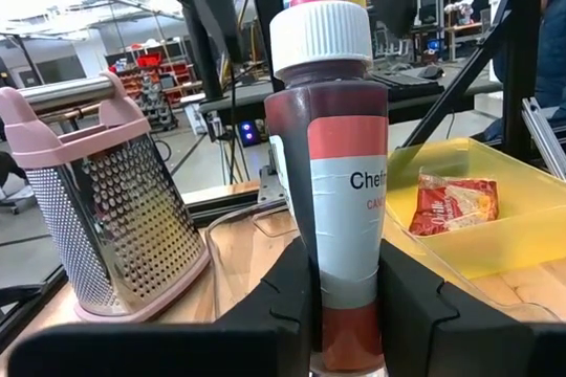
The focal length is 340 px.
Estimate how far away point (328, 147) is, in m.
0.079
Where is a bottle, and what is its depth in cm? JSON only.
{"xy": [327, 113], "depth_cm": 7.8}
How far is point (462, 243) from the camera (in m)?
0.314
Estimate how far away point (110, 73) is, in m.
0.365
